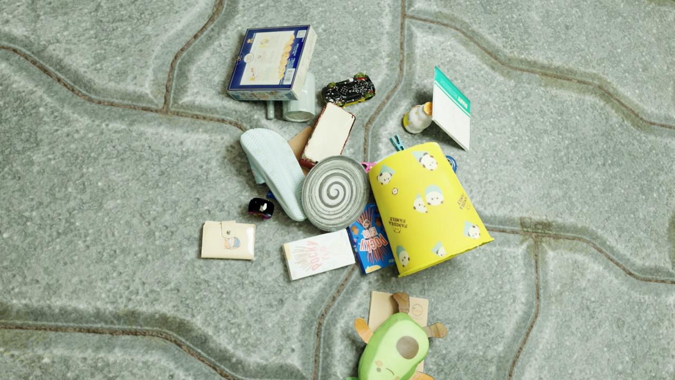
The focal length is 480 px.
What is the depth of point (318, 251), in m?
1.111
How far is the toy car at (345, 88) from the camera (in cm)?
123.5
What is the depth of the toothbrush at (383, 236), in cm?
119.0
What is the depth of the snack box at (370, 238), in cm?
116.5
